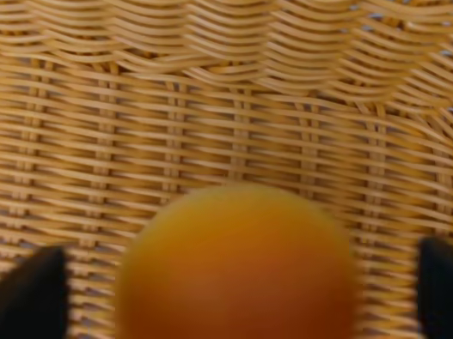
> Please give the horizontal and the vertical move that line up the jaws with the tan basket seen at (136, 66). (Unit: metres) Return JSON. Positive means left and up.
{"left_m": 0.035, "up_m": 0.027}
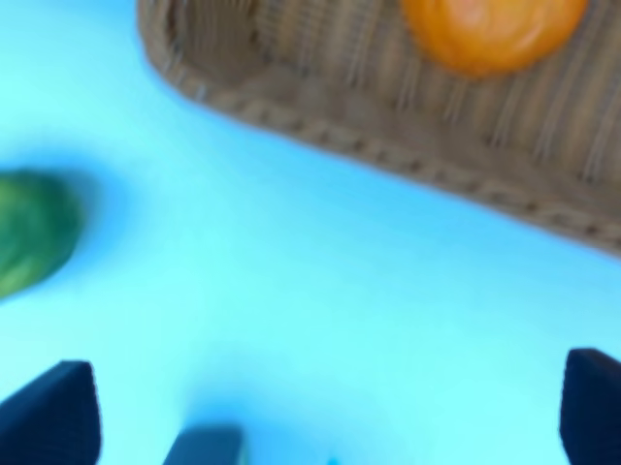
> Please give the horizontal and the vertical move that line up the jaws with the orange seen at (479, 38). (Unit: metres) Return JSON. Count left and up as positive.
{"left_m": -0.062, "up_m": 0.058}
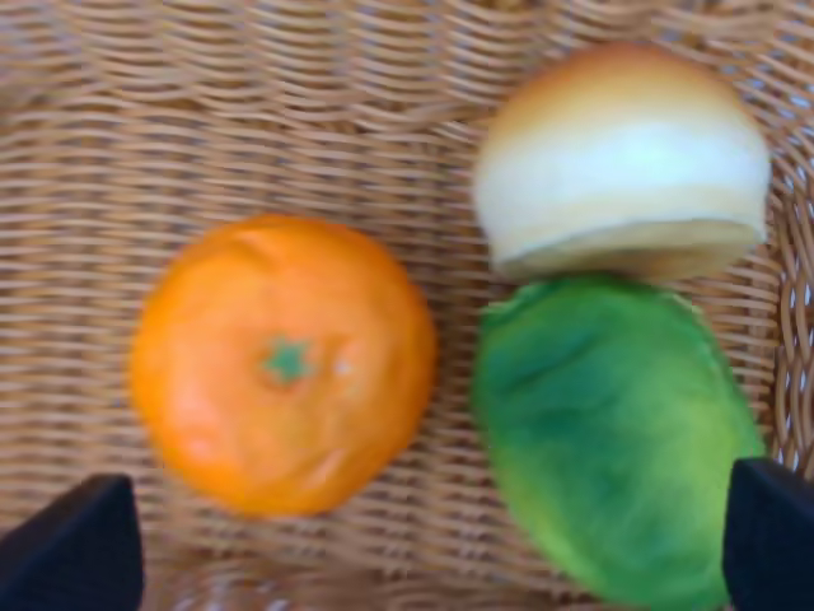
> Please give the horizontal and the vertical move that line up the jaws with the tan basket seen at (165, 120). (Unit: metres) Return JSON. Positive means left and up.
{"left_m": 0.074, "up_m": 0.039}
